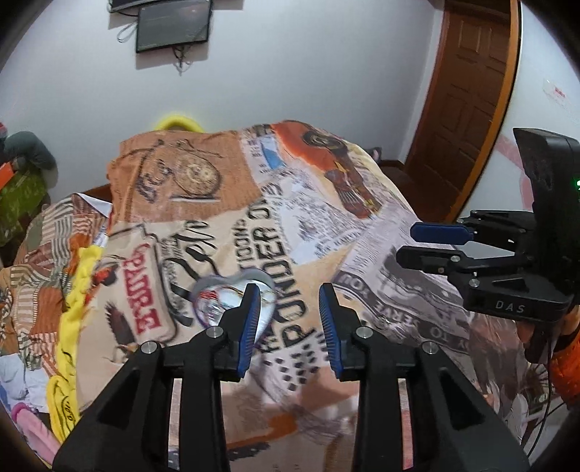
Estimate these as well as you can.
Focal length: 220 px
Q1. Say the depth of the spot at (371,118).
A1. ~5.3 ft.

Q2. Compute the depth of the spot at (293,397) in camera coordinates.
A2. ~0.6 ft.

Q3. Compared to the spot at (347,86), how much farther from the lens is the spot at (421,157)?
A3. ~1.5 ft.

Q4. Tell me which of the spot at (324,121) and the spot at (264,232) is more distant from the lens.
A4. The spot at (324,121).

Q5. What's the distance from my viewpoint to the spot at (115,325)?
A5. ~0.6 ft.

